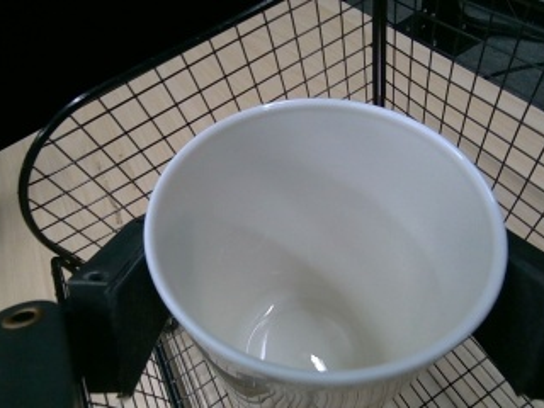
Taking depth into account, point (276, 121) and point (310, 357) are 82 millimeters apart.
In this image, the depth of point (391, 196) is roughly 95 millimeters.
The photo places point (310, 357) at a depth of 125 millimeters.
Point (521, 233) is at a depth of 241 millimeters.
